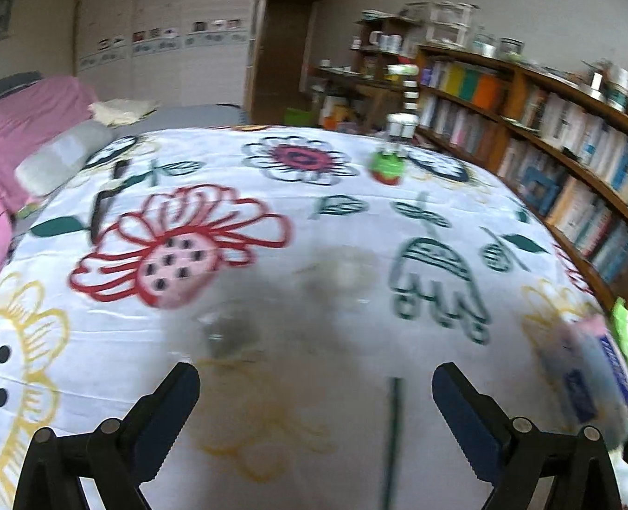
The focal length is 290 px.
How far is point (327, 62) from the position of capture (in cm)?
312.7

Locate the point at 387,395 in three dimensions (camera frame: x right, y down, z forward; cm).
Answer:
(4.4, 8.4, 15.5)

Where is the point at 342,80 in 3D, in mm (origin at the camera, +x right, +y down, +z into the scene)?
(196, -1258, 1772)

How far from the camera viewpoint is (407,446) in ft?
0.429

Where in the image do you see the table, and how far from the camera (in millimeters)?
[362,489], 111 millimeters

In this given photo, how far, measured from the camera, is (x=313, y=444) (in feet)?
0.419

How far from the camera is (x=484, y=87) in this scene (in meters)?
1.017

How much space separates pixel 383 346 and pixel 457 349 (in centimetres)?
6.1

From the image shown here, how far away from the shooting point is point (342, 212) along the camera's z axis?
0.947 ft

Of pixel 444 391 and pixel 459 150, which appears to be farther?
pixel 459 150

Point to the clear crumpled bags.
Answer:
(228, 331)

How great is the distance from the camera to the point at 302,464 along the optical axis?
119 mm

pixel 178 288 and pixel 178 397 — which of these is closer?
pixel 178 397

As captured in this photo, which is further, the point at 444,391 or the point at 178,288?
the point at 178,288

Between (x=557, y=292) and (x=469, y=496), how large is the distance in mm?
282

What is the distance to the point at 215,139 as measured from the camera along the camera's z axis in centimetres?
39.9

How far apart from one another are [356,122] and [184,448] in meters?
2.666

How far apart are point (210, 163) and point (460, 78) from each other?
146.9 cm

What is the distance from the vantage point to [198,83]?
105.77 inches
